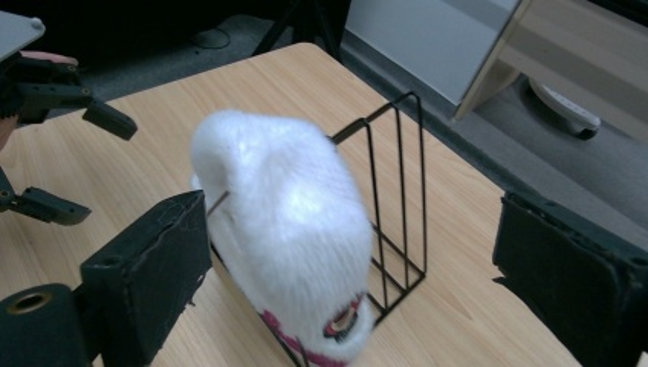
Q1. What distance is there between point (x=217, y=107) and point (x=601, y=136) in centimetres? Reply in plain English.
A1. Best guess: 184.7 centimeters.

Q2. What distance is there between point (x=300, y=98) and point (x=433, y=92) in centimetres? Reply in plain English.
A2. Best guess: 116.1 centimeters.

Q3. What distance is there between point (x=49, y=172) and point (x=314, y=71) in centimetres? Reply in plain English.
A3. Best guess: 38.5 centimeters.

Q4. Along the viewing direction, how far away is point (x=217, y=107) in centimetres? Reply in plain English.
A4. Around 46.5 centimeters.

